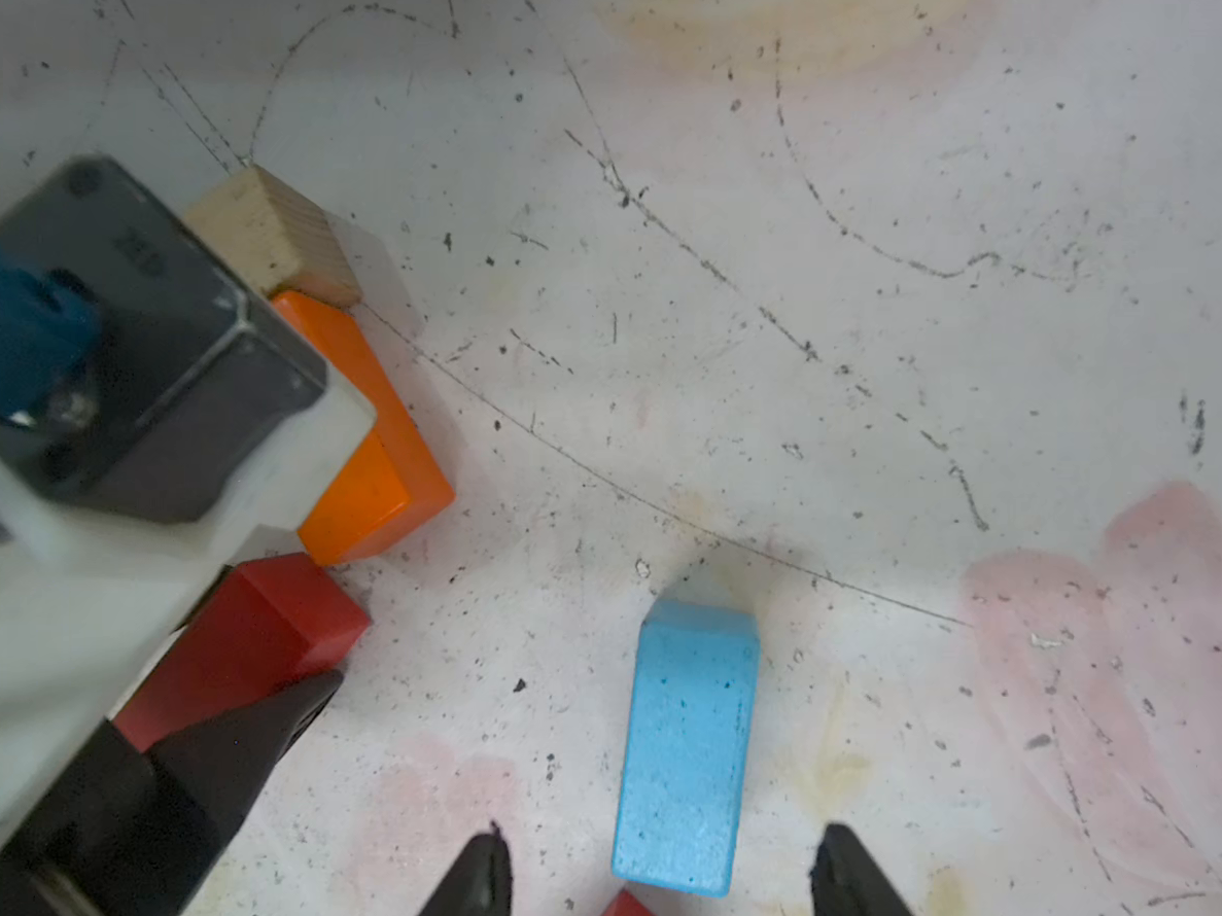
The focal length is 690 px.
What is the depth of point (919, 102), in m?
0.19
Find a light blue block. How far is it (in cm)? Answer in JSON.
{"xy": [699, 641], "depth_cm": 16.3}
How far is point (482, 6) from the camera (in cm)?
19.9
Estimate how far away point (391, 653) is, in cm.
20.1
